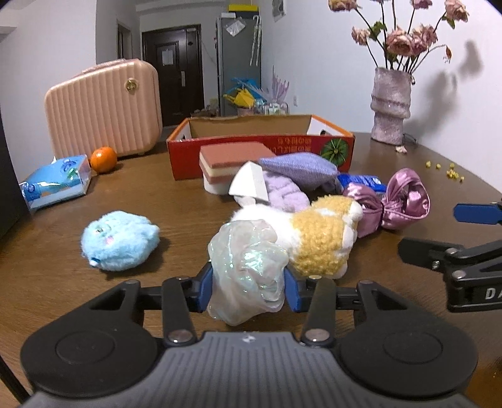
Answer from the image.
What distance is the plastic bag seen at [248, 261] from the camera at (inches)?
4.8 inches

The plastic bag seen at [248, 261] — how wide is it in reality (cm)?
3.8 centimeters

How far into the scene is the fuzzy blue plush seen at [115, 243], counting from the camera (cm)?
19.4 centimeters

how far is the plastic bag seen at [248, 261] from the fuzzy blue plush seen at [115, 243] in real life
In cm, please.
14.4 centimeters

